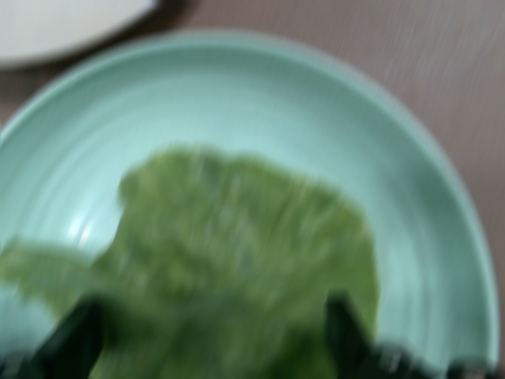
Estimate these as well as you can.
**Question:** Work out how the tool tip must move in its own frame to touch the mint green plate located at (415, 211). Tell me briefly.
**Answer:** About 0.076 m to the right, 0.044 m up and 0.018 m back.

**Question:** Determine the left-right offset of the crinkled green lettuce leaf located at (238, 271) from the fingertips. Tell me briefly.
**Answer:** 0.010 m to the right.

